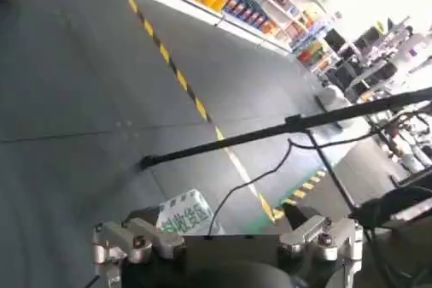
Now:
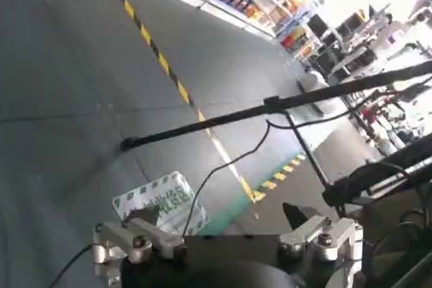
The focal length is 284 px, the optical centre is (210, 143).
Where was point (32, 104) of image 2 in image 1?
[55, 123]
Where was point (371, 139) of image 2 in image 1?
[394, 154]
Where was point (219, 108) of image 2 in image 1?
[237, 124]
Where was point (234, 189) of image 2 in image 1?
[252, 207]
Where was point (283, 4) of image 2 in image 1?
[300, 20]
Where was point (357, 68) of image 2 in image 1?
[377, 82]
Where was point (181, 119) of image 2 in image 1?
[199, 136]
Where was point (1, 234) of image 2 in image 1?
[23, 253]
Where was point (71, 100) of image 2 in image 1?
[92, 119]
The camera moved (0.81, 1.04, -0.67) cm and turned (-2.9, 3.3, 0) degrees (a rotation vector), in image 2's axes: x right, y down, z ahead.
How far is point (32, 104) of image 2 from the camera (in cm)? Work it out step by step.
Match in image 1: (55, 123)
Lens distortion: small
With the camera's turn undone = (55, 123) rotated by (2.9, -3.3, 0) degrees = (32, 108)
Disparity in y = 108 − 104 = 4 px, too small to triangulate
Depth ≈ 73.9 cm
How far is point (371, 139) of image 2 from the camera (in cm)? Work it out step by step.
Match in image 1: (394, 154)
Lens distortion: small
With the camera's turn undone = (394, 154) rotated by (2.9, -3.3, 0) degrees = (371, 139)
Disparity in x = 371 − 371 = 0 px, too small to triangulate
Depth ≈ 540.6 cm
